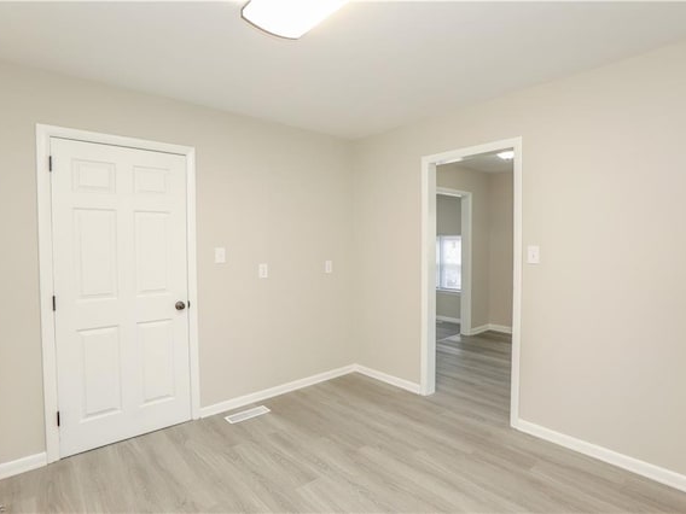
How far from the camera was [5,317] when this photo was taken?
2.31 meters

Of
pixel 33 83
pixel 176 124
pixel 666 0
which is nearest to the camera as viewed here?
pixel 666 0

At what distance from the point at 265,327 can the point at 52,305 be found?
1561 mm

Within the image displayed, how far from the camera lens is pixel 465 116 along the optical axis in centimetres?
308

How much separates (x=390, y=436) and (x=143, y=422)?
1.82 meters

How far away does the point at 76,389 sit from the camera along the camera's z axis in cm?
256

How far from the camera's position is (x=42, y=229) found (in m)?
2.41

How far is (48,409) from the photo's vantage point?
2453mm

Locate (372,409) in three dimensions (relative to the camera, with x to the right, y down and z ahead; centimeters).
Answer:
(25, 129, 323)

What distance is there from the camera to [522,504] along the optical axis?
2018mm

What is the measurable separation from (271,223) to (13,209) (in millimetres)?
1756

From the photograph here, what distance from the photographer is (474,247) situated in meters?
5.84

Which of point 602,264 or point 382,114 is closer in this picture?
point 602,264

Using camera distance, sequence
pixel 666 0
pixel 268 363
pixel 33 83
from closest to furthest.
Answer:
pixel 666 0 < pixel 33 83 < pixel 268 363

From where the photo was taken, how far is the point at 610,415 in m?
2.38

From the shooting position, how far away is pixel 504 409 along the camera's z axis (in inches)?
124

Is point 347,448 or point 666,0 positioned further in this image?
point 347,448

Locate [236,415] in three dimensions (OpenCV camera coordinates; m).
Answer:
(-0.87, 1.30, 3.13)

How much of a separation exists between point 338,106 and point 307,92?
1.19 ft

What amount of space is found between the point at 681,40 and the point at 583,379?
2.05 metres

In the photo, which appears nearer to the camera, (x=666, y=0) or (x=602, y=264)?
(x=666, y=0)

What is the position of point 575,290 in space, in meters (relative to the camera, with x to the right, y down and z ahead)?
(1.55, 0.22, 2.51)

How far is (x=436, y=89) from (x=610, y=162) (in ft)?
4.01
